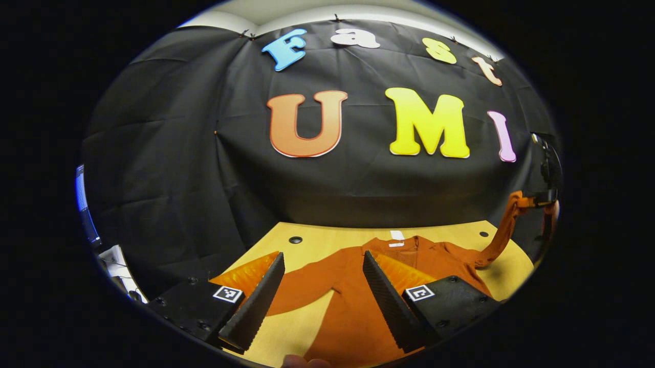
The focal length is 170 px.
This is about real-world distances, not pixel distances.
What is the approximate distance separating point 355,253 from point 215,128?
858 millimetres

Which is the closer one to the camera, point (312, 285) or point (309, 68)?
point (312, 285)

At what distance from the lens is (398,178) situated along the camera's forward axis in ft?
1.775

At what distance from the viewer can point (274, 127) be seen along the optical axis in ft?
1.917

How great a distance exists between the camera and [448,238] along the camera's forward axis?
0.486m

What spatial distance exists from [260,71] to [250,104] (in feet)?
0.696

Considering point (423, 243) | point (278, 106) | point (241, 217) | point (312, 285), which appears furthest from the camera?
point (241, 217)

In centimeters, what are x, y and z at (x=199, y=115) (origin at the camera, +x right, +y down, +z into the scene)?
(-60.1, -39.0, 52.9)

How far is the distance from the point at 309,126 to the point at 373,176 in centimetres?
31.1

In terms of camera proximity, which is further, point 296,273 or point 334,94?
point 334,94

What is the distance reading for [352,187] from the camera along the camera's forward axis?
0.588 meters

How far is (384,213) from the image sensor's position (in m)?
0.617

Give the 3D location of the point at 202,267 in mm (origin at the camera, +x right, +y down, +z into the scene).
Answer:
(-601, 439, 533)

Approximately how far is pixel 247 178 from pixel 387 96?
2.257 ft

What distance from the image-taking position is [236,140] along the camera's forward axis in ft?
2.027

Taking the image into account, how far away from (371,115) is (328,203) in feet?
1.347

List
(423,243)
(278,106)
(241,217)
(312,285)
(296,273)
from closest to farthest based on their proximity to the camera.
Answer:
1. (312,285)
2. (296,273)
3. (423,243)
4. (278,106)
5. (241,217)

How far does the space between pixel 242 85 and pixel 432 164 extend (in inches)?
35.87

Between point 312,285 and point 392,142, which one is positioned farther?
point 392,142

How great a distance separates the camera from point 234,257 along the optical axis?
26.32 inches

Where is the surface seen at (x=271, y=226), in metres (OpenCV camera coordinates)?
(-0.267, 0.220, 0.764)

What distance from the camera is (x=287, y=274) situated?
1.290ft

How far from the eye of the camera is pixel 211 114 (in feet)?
1.896
